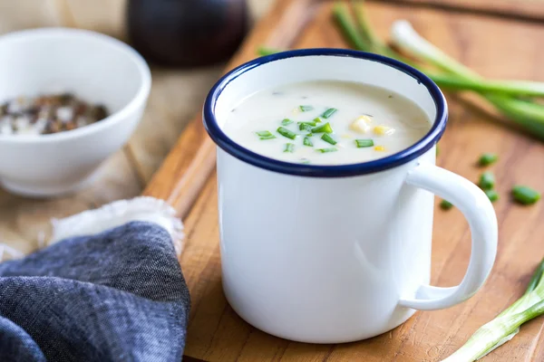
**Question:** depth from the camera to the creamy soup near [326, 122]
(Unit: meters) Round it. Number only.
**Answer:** 0.46

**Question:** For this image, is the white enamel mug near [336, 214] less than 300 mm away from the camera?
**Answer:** No

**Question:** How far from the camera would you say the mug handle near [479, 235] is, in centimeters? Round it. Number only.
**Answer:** 43

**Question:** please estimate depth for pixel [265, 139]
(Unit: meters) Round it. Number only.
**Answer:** 0.45

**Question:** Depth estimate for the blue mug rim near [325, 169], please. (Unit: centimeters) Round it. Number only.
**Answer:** 41

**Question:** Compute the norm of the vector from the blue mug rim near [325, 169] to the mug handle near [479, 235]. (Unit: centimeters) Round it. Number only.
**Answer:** 6

